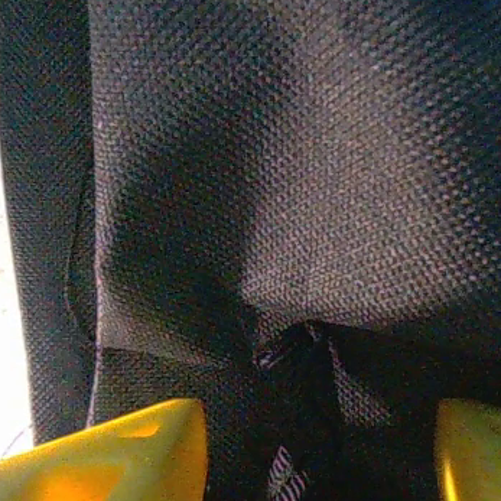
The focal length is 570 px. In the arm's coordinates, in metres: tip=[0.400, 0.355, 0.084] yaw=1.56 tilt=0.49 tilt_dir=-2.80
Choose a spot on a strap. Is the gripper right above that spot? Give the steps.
Strap: pixel (308, 445)
Where the gripper would land: (334, 399)
Gap right in the image ≈ -0.005 m
Gap up in the image ≈ -0.009 m
Image right, in the arm's axes = (cos(yaw), sin(yaw)) = (cos(1.56), sin(1.56)) = (0.011, 1.000)
Image up, in the arm's axes = (-sin(yaw), cos(yaw)) = (-1.000, 0.011)
Move = gap right × image right + gap up × image up = -0.005 × (0.011, 1.000) + (-0.009) × (-1.000, 0.011) = (0.009, -0.005) m
New position = tip + move = (0.400, 0.355) + (0.009, -0.005) = (0.409, 0.350) m
Length of the move = √(0.009² + (-0.005)²) = 0.010 m
Lined up (within 0.02 m)? 0.010 < 0.02, so yes
